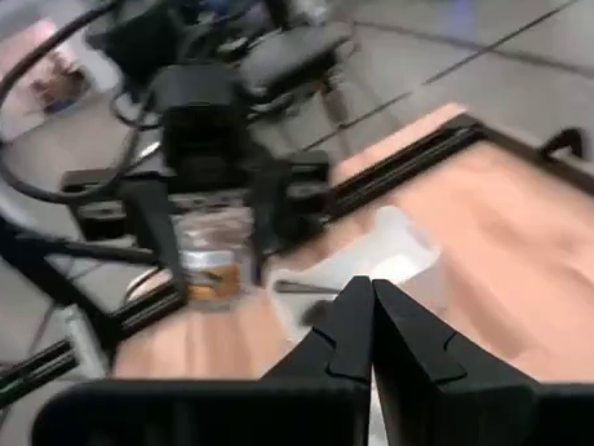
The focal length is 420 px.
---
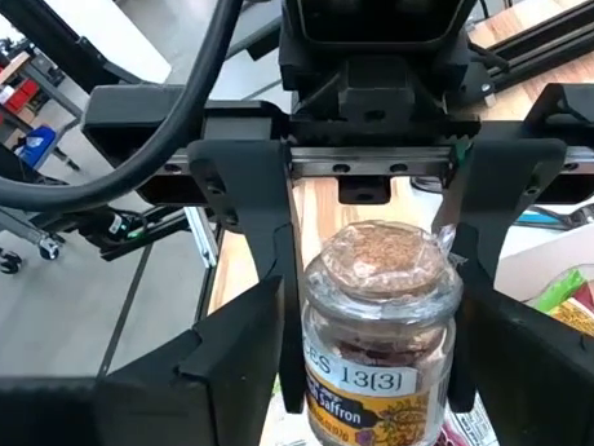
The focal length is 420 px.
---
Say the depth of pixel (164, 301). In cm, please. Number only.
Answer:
208.2
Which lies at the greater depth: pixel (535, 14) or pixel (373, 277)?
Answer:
pixel (535, 14)
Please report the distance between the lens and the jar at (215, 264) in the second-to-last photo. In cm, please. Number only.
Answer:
24.4
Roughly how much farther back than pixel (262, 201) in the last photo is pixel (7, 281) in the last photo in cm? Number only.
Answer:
318.7
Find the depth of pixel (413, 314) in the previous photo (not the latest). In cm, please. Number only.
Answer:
7.9
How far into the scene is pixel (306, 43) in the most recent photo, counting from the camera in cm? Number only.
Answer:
13.1
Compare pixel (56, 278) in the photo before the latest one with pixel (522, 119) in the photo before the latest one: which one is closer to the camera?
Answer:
pixel (56, 278) in the photo before the latest one
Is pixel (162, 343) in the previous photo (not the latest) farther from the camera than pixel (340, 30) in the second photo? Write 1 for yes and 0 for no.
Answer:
1
